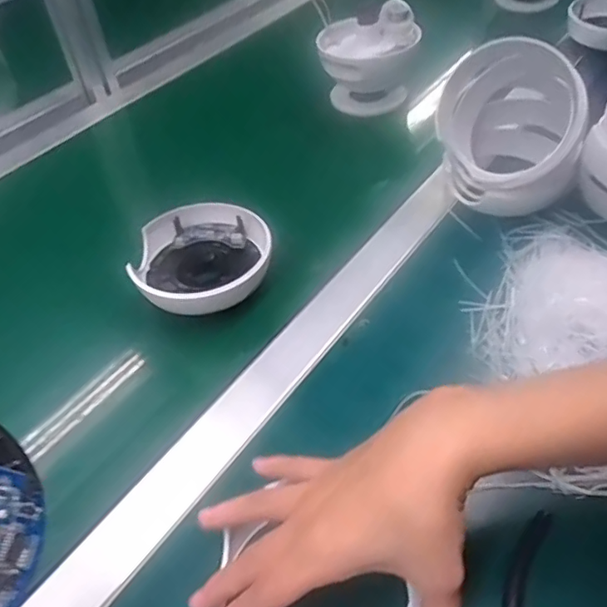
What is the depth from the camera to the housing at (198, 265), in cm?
48.6
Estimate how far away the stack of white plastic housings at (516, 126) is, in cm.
52.3
